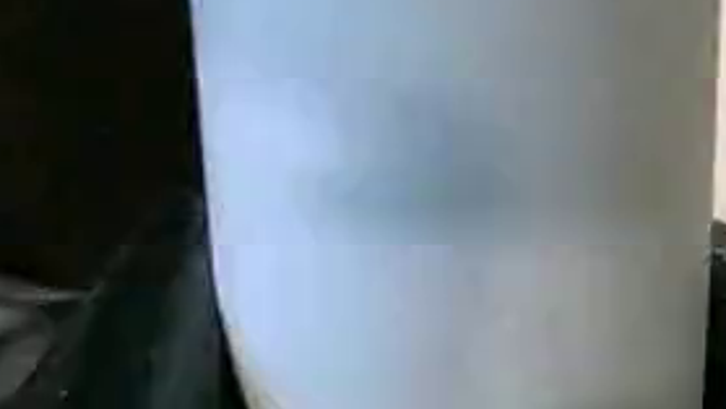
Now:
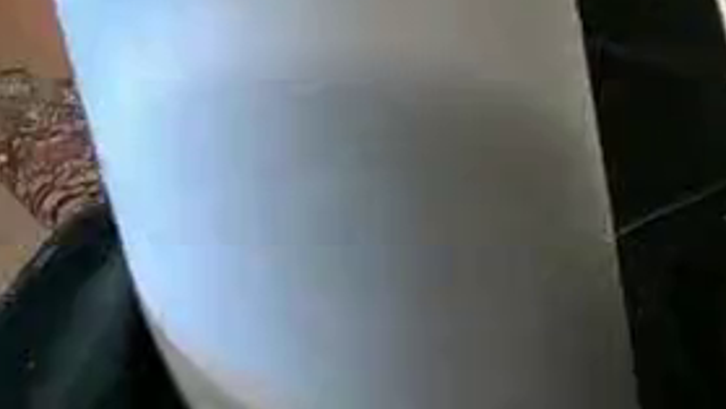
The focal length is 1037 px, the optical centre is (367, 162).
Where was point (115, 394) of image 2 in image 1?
on the gripper
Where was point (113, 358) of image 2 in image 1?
on the gripper
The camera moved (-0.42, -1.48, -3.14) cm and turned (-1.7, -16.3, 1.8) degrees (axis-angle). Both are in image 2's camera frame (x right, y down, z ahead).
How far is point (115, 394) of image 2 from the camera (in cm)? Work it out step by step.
In image 1: it moves with the camera, so can't triangulate
Depth by eye ≈ 7.3 cm
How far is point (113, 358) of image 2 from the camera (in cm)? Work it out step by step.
In image 1: it moves with the camera, so can't triangulate
Depth by eye ≈ 7.5 cm
